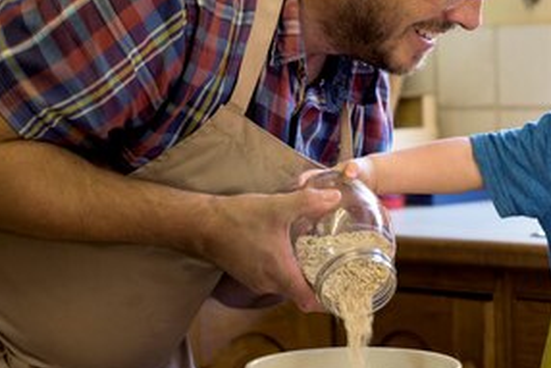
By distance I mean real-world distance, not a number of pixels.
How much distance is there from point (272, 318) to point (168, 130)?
114 cm

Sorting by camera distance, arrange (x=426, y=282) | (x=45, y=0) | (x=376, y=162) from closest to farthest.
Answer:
(x=45, y=0) → (x=376, y=162) → (x=426, y=282)

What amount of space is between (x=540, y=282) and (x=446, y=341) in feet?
0.76

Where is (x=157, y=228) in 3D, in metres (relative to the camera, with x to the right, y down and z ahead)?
(-0.12, 0.04, 1.51)

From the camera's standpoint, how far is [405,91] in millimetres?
3346

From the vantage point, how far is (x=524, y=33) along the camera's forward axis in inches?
124

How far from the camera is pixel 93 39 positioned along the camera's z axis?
4.80 feet

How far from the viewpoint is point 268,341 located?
2669 millimetres

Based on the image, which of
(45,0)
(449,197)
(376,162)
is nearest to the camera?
(45,0)

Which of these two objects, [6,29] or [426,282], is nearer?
[6,29]

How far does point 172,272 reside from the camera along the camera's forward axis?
1608 mm

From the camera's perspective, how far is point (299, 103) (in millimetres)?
1677

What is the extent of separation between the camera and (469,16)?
5.47 ft

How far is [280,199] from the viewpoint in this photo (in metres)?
1.43

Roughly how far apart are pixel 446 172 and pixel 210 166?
40 centimetres

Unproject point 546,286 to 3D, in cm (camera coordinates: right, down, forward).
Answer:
(41, 16, 235)

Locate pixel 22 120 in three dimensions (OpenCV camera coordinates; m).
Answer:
(-0.24, -0.06, 1.48)

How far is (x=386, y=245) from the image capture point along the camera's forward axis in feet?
4.48

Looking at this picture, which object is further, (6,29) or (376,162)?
(376,162)

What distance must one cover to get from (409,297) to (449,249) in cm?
15

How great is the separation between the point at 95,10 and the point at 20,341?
1.23ft

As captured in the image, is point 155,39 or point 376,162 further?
point 376,162

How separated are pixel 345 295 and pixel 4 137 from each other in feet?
1.23
